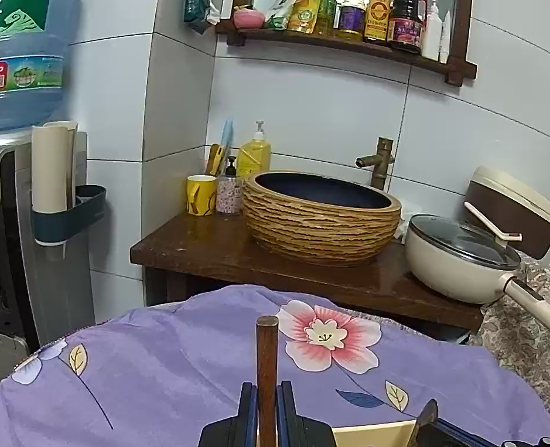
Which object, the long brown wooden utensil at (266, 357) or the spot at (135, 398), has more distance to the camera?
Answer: spot at (135, 398)
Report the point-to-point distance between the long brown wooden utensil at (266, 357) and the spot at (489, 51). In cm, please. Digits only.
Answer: 121.3
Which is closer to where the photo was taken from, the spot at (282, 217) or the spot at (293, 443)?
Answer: spot at (293, 443)
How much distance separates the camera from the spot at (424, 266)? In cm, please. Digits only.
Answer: 71.2
